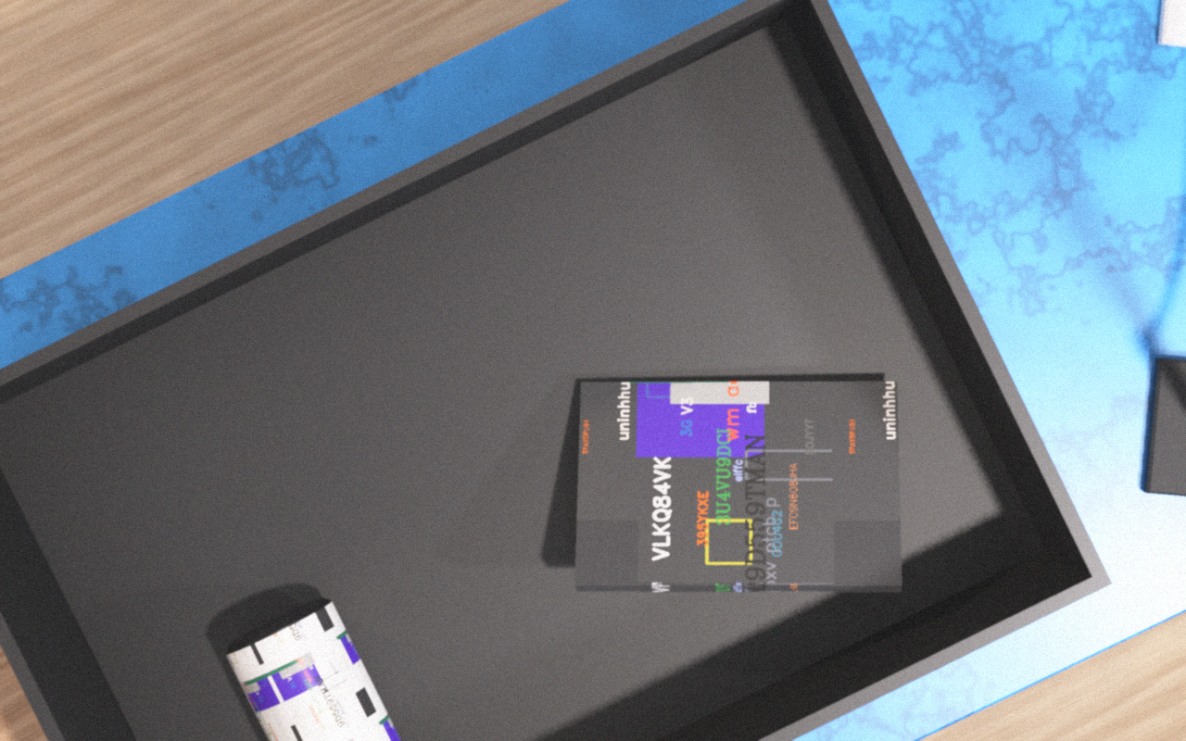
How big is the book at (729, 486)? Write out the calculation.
True size ≈ 20.1 cm
Edge pixels: (578, 486), (899, 486)
Apparent size = 899 - 578 = 321 px
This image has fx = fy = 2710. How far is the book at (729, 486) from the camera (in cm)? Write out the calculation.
Depth = focal length · true size / apparent size = 2710 · 20.1 / 321 = 169.7 cm
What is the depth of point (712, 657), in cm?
175.7
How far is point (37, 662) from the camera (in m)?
1.615
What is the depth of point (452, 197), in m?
1.748
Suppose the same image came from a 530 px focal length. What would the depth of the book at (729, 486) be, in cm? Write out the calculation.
Depth = focal length · true size / apparent size = 530 · 20.1 / 321 = 33.2 cm
